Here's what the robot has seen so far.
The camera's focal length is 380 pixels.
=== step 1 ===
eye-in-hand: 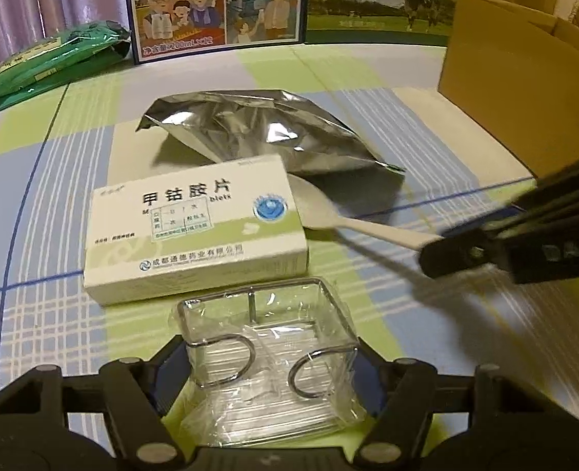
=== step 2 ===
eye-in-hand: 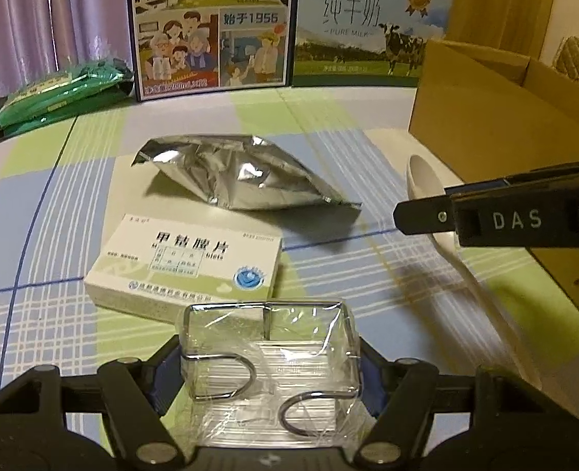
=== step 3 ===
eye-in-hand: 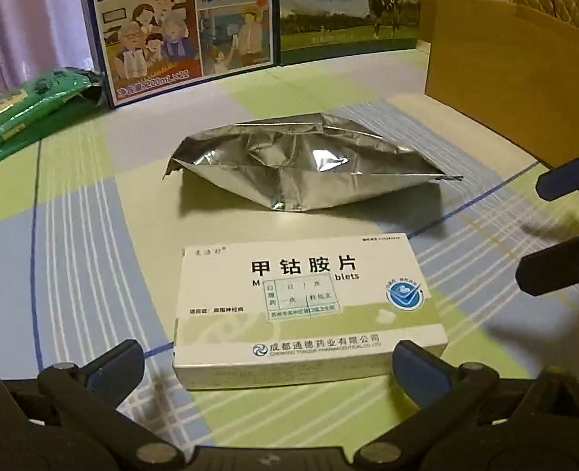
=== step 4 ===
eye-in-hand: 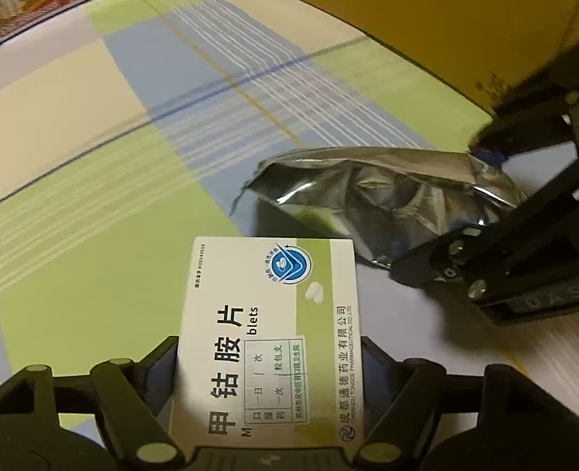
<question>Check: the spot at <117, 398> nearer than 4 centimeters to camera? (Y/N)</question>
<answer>N</answer>
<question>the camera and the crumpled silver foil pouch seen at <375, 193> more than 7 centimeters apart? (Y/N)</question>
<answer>Y</answer>
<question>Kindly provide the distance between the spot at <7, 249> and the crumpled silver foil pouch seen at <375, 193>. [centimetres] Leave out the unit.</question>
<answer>21.5</answer>
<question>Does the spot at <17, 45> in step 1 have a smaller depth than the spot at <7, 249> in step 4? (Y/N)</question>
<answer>N</answer>
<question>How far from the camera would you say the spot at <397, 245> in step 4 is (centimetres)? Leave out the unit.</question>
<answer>16.4</answer>
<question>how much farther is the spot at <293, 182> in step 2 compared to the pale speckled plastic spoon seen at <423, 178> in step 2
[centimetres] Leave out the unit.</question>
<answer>5.6</answer>
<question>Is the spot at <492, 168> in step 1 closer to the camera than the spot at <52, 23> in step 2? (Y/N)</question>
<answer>Y</answer>
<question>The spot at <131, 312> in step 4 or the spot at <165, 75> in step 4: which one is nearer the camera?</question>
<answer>spot at <131, 312> in step 4</answer>
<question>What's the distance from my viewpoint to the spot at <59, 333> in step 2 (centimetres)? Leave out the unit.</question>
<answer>21.7</answer>
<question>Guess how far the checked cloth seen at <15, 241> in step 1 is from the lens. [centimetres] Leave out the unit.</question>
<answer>21.9</answer>
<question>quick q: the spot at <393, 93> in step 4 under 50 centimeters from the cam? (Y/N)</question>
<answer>Y</answer>
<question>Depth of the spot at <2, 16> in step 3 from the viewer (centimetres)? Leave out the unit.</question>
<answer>79.5</answer>
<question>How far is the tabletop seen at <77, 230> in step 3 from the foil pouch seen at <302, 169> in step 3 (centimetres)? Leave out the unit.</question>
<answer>16.1</answer>
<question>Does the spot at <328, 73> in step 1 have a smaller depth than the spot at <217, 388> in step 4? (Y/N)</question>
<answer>N</answer>
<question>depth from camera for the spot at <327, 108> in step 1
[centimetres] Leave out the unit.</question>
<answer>35.5</answer>
